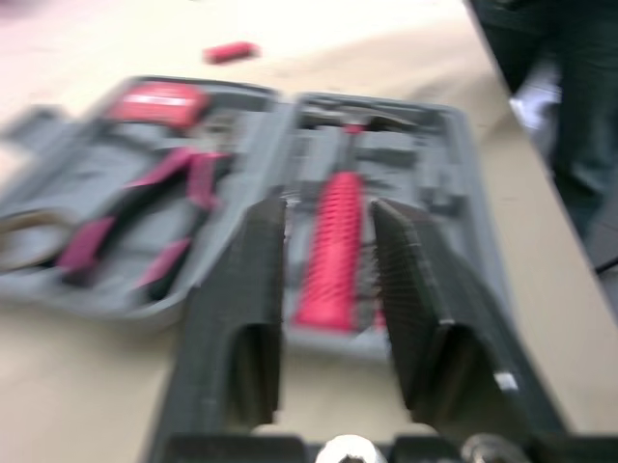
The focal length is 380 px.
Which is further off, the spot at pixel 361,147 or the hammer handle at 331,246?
It's the spot at pixel 361,147.

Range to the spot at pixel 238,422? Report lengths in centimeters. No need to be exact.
Maybe 6 cm.

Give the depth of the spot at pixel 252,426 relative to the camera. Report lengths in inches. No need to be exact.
Somewhere near 3 in.

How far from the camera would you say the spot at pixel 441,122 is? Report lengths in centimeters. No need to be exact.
Maybe 27 cm.

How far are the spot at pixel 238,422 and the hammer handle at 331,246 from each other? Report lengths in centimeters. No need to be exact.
About 11 cm, straight-line.

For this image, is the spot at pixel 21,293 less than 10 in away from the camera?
Yes

